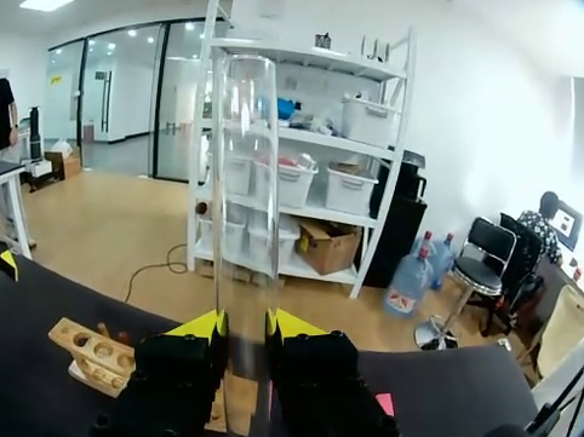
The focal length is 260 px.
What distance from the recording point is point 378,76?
139.0 cm

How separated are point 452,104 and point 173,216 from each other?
2711 mm

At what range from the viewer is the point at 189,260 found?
162.0 cm

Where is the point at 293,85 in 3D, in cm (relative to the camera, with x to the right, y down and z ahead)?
(3.8, -93.4, 163.1)

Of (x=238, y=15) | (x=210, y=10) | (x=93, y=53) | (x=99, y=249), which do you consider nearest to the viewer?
(x=210, y=10)

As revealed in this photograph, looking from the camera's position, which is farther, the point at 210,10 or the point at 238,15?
the point at 238,15

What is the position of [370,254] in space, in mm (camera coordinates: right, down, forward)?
(503, 229, 1578)

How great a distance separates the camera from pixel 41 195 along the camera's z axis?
203.9 cm

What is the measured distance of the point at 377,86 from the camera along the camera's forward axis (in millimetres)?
1596

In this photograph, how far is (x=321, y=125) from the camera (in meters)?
1.365

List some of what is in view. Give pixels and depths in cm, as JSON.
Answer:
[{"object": "test tube", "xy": [244, 241], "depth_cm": 9.1}]

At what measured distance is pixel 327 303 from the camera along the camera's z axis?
5.258ft

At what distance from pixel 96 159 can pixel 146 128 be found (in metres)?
1.194

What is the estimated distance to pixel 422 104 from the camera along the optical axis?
1.629 m

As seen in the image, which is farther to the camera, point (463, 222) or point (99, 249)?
point (463, 222)

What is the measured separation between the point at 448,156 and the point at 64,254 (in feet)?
10.319

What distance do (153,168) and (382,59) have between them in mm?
3221

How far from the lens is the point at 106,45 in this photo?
8.407ft
